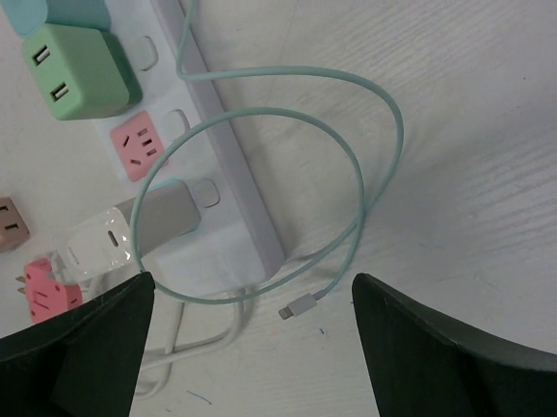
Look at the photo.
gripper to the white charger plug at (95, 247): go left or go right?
left

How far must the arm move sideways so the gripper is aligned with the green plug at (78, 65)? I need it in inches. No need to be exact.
3 inches to the left

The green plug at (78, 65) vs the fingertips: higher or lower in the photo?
higher

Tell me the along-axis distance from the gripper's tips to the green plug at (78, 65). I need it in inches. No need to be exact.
around 4 inches

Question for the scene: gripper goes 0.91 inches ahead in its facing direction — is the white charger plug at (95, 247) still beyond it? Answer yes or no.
yes

